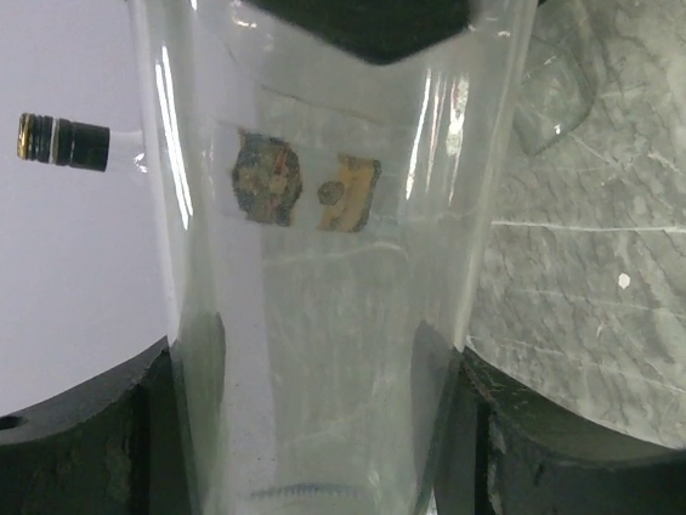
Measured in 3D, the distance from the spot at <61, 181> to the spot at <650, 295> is 0.61m.
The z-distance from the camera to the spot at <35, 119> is 0.31m.
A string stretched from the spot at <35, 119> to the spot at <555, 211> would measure 0.32m.
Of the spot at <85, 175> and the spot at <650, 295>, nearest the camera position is the spot at <650, 295>.
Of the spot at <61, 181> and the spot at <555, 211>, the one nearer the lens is the spot at <555, 211>.
